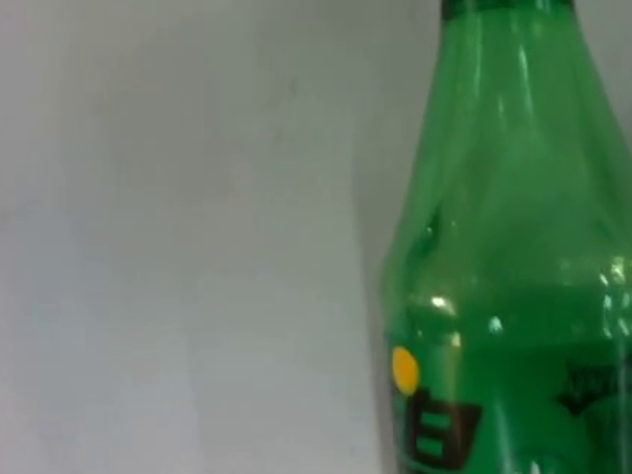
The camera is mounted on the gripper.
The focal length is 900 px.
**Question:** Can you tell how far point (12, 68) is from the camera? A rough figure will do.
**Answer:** 9 inches

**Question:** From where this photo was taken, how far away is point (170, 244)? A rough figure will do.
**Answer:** 9 inches

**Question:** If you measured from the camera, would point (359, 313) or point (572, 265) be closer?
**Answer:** Point (572, 265)

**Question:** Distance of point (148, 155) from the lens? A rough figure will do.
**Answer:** 9 inches

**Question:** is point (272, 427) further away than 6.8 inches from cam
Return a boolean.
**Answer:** True

